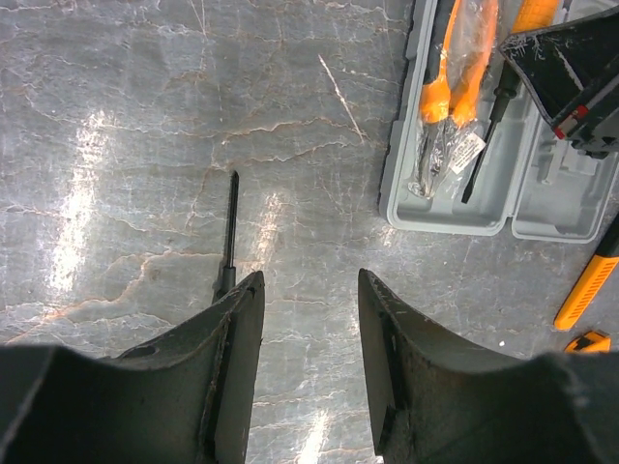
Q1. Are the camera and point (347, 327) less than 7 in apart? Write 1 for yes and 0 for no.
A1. 0

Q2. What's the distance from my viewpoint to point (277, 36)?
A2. ~9.6 in.

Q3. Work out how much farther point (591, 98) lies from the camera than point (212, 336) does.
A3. ~4.5 in.

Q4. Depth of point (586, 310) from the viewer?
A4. ~17.5 in.

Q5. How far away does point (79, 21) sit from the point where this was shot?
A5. ~8.1 in.

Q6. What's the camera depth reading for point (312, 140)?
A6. ~10.6 in.

